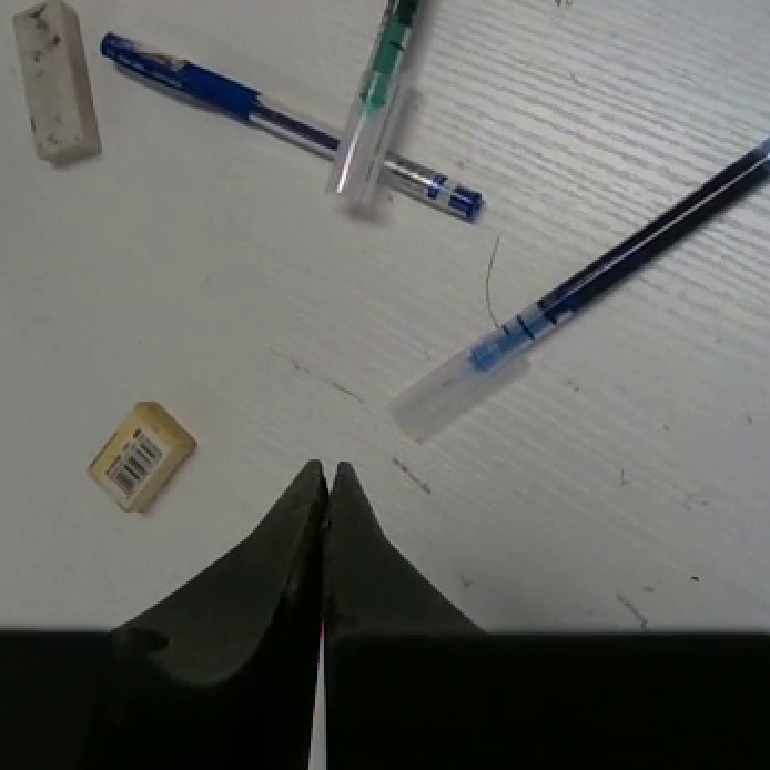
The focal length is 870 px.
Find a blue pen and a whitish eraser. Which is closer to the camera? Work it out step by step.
Blue pen: at (489, 360), depth: about 26.7 cm
Whitish eraser: at (45, 32), depth: about 30.7 cm
Comparison: 26.7 < 30.7
Answer: blue pen
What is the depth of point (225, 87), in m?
0.29
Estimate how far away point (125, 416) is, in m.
0.31
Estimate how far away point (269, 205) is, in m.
0.29
